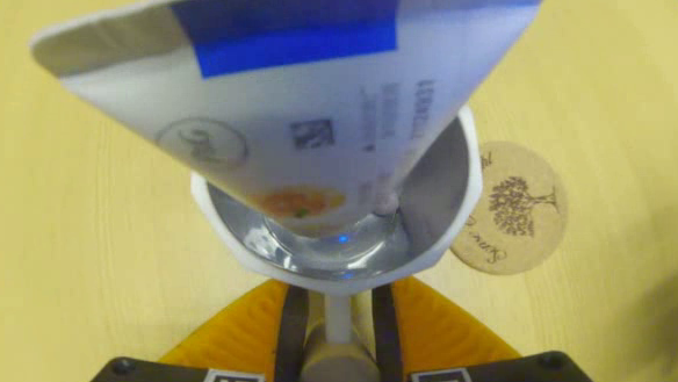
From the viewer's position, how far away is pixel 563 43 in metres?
0.280

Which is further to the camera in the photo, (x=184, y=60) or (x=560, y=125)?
(x=560, y=125)

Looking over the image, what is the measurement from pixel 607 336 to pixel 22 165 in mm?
481

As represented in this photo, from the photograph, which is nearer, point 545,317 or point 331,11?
point 331,11

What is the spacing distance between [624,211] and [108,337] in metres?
0.389

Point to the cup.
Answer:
(339, 239)

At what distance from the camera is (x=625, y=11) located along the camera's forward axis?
30.3 centimetres

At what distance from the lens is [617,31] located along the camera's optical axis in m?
0.291

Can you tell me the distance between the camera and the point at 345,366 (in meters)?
0.094

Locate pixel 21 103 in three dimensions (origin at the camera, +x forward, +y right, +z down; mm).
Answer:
(236, -287, -69)

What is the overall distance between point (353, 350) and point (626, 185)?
27.6cm

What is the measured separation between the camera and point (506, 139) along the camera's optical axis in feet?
0.819

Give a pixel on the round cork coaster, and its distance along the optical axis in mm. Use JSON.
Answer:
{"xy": [510, 208], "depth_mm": 234}

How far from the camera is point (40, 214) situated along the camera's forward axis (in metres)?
0.216

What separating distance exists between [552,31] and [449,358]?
341mm

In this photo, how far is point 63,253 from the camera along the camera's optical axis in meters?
0.210

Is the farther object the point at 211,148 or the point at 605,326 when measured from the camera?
the point at 605,326

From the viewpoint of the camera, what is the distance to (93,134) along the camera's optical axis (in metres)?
0.233

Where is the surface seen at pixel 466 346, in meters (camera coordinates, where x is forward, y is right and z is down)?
(0.094, 0.035, 0.052)
